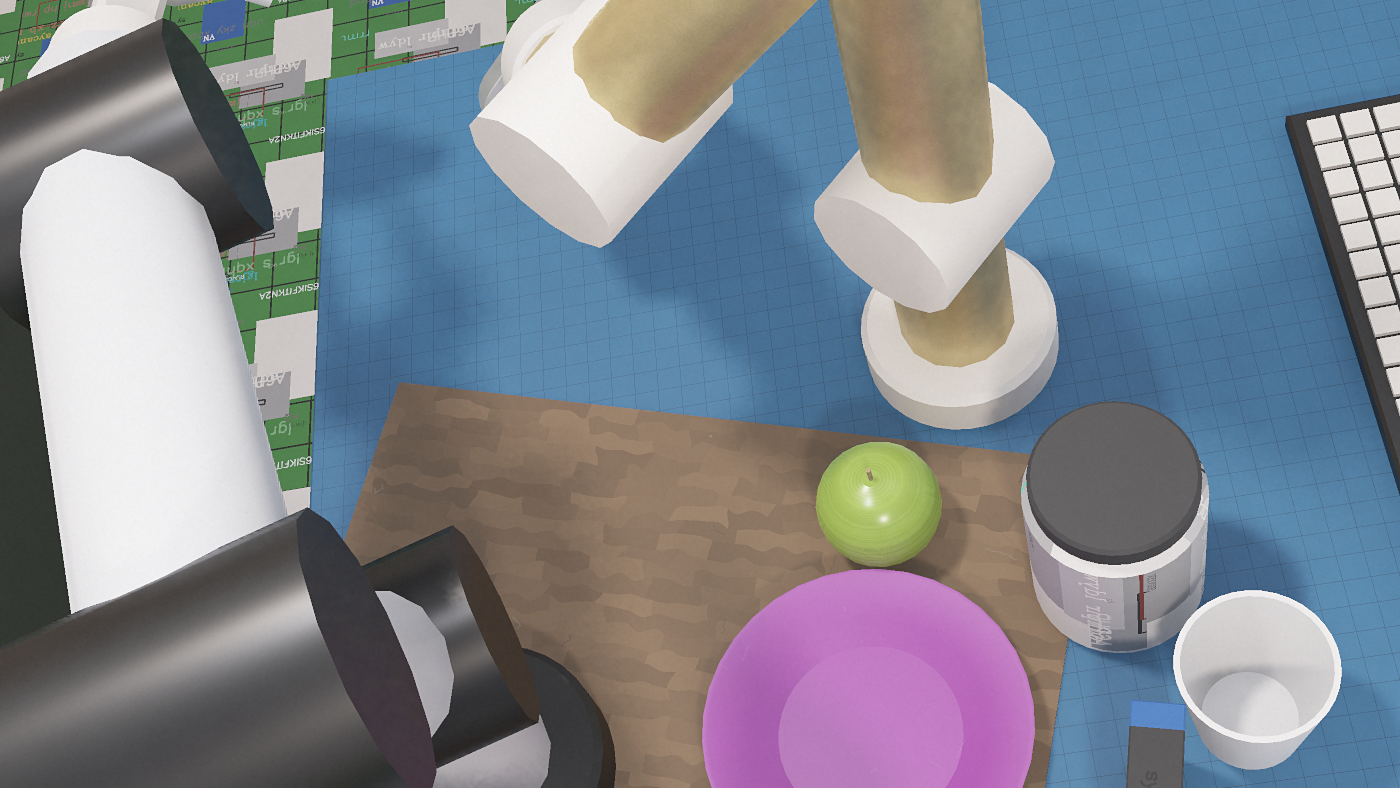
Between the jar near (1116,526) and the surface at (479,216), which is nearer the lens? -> the jar near (1116,526)
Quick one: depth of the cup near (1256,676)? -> 92.9 centimetres
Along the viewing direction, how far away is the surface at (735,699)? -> 97.0 centimetres
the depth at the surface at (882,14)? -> 75.9 centimetres
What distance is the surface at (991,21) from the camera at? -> 117.5 centimetres
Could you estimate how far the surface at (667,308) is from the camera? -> 112.2 centimetres
